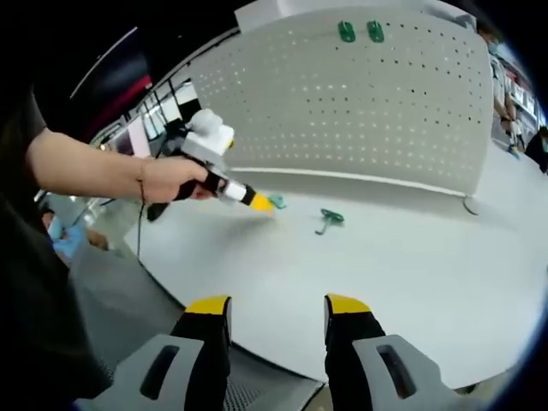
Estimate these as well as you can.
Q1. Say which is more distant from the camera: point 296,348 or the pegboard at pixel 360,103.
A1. That would be the pegboard at pixel 360,103.

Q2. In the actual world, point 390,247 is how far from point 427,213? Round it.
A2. Looks like 12 centimetres.

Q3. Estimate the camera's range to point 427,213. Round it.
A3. Looks like 25 centimetres.

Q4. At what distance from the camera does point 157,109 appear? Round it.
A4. It's 387 centimetres away.

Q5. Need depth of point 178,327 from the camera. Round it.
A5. That's 6 centimetres.

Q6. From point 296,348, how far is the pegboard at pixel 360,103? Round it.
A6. approx 39 centimetres

